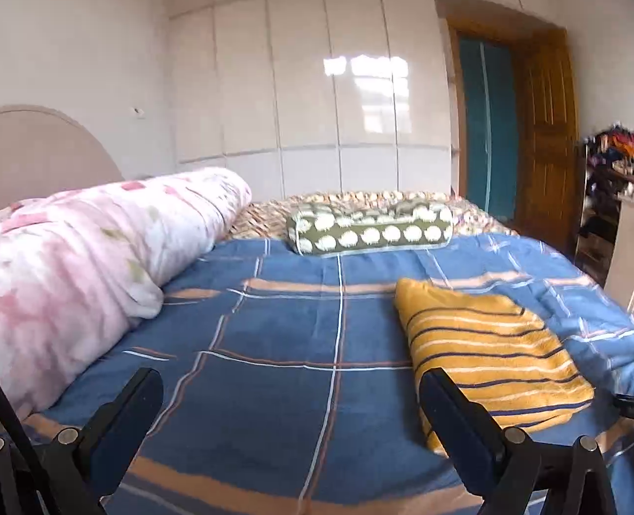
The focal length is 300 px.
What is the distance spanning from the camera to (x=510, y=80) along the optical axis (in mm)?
2472

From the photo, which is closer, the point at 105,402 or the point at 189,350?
the point at 105,402

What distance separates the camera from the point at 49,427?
221mm

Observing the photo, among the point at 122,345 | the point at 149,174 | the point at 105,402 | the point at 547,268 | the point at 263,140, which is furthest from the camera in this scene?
the point at 263,140

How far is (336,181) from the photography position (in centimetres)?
220.4

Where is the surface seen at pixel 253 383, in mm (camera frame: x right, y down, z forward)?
(-77, 154, 343)

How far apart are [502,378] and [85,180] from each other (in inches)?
69.37

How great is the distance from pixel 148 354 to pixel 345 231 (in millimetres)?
493

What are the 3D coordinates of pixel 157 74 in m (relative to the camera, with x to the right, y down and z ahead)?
(-1.152, -1.415, 1.748)

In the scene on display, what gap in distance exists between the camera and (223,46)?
1817 millimetres

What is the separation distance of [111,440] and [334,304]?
46.9 centimetres

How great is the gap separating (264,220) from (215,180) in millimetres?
246

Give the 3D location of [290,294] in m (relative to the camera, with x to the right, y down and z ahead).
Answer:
(-0.049, 0.068, 0.554)

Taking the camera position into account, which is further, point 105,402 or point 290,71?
point 290,71

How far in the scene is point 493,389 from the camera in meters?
0.247

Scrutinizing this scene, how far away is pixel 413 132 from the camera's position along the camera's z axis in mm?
2052

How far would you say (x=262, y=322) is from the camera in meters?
0.470

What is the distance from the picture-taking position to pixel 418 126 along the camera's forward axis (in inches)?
80.12

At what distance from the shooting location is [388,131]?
80.94 inches

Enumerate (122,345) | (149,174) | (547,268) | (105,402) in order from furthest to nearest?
(149,174)
(547,268)
(122,345)
(105,402)

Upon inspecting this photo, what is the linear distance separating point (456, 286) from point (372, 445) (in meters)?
0.392

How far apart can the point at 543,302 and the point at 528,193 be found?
3.003 metres

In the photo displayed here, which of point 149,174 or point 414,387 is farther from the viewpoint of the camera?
point 149,174
